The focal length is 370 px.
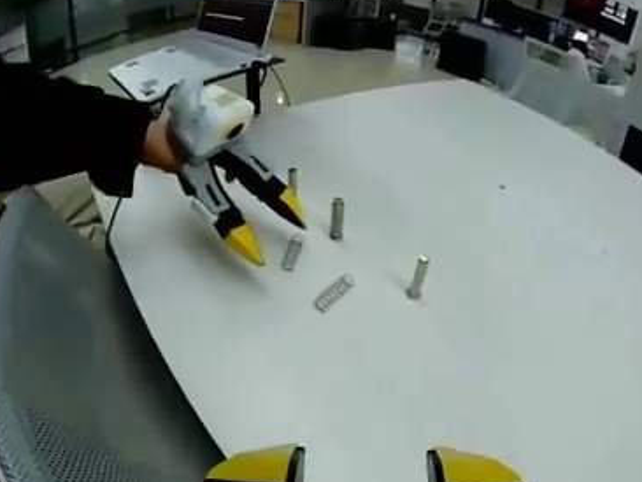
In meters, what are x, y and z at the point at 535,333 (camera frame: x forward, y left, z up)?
(0.363, -0.244, -0.101)

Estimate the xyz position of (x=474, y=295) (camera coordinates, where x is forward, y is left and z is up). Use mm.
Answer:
(405, -179, -61)

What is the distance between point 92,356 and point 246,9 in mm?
667

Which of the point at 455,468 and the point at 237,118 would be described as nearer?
the point at 455,468

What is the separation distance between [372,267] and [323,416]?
0.194 meters

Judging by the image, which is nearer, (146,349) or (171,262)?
(146,349)

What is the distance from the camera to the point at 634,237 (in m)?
0.529

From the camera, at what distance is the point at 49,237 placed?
0.328 meters

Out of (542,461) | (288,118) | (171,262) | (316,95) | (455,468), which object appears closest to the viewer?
(455,468)

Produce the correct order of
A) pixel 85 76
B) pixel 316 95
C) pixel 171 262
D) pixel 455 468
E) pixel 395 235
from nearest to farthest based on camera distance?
pixel 455 468
pixel 171 262
pixel 395 235
pixel 316 95
pixel 85 76

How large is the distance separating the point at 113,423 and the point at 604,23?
141.14 inches

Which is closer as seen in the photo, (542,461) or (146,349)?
(542,461)

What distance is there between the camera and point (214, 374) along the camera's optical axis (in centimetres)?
32.5

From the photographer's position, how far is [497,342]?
1.164 ft

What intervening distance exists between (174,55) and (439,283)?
2.376 ft

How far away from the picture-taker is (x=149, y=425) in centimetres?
26.8

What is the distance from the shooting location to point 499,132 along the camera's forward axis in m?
0.812

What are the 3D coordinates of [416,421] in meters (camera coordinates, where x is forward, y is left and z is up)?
(0.290, -0.082, -0.157)

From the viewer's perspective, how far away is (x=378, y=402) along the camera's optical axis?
1.004 feet

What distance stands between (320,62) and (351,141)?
393.4cm

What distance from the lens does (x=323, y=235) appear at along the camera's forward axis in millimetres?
479

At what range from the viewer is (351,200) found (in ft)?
1.776

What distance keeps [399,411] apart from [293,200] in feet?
0.826
